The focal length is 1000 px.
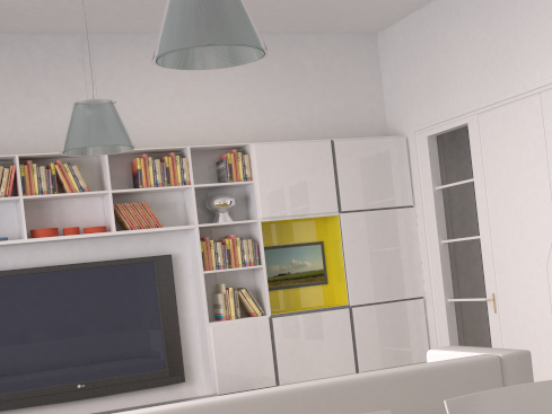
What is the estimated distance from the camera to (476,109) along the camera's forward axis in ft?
25.8

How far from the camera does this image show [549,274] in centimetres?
713

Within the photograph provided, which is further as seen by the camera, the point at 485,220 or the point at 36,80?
the point at 36,80

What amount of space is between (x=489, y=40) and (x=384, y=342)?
9.22 ft

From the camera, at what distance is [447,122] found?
832 centimetres

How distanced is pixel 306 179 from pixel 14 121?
7.91ft

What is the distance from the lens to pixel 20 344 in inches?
314

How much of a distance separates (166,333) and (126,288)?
1.62ft

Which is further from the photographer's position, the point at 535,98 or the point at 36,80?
the point at 36,80

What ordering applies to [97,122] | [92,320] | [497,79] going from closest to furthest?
[97,122] → [497,79] → [92,320]

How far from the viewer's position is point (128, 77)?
8652 mm

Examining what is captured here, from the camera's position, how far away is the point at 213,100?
29.1 ft

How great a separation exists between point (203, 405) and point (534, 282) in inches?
148

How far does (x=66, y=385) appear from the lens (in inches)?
317

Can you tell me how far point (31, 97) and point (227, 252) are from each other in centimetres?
200

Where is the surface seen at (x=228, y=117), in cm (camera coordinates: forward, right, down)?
(891, -41, -78)

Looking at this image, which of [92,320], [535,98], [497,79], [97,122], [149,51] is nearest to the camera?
[97,122]

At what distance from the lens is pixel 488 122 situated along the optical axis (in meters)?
7.77

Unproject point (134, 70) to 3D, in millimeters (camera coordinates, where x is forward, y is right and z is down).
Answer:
(8675, -1174, -1142)

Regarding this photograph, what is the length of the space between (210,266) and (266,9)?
216cm

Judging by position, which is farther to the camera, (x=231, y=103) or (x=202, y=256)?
(x=231, y=103)

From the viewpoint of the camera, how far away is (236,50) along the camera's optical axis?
4.25 meters

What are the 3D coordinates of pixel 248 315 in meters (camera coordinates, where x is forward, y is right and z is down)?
(8.64, -0.23, 0.93)
